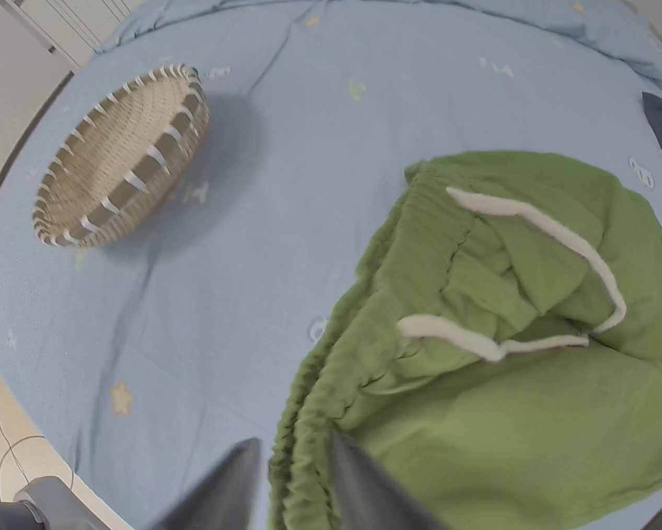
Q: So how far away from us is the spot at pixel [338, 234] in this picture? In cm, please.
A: 23.9cm.
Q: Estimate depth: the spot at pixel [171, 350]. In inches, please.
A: 8.6in.
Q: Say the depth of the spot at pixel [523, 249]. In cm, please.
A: 16.6cm.
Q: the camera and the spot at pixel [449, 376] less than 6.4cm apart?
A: No.
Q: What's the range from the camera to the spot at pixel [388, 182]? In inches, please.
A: 9.9in.
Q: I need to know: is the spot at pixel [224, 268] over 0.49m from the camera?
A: No.
